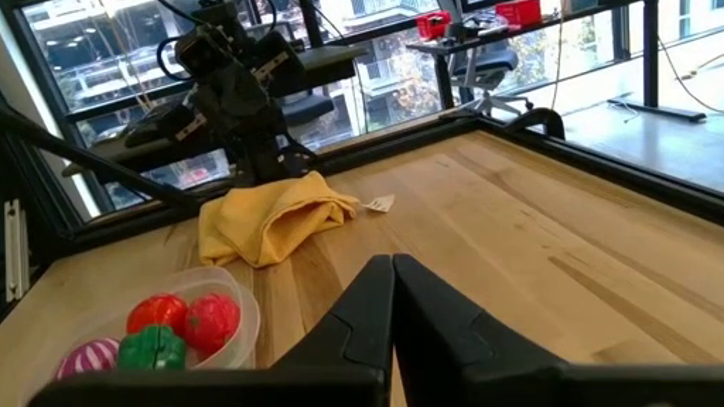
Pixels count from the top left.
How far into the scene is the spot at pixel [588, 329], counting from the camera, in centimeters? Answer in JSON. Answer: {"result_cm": 33.1}
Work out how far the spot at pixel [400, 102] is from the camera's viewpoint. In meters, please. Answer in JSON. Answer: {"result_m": 3.553}
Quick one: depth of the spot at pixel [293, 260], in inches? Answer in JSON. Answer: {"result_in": 20.6}
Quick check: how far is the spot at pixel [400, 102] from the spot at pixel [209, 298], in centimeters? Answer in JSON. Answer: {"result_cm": 330.3}
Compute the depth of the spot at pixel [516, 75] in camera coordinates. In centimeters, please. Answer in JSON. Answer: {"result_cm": 348.9}
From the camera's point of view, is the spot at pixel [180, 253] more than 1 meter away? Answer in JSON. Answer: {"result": false}
